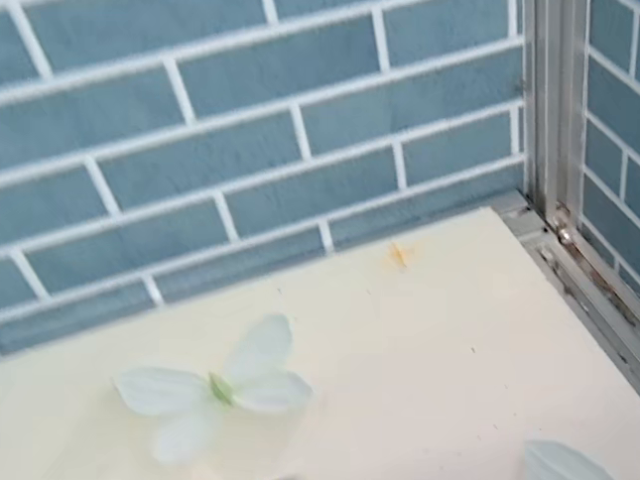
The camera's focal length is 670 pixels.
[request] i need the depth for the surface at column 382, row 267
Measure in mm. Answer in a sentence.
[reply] The range from the camera to the surface at column 382, row 267 is 464 mm.
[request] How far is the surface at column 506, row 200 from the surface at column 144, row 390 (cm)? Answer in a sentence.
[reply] A straight line from the surface at column 506, row 200 to the surface at column 144, row 390 would be 28 cm long.
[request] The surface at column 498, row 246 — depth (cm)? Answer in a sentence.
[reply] From the lens, the surface at column 498, row 246 is about 46 cm away.
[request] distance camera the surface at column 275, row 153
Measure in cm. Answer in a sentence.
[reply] Along the camera's viewing axis, the surface at column 275, row 153 is 46 cm out.
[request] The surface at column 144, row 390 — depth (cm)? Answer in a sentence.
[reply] Seen from the camera, the surface at column 144, row 390 lies at a depth of 41 cm.
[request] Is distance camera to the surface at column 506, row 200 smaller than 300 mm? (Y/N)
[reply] N
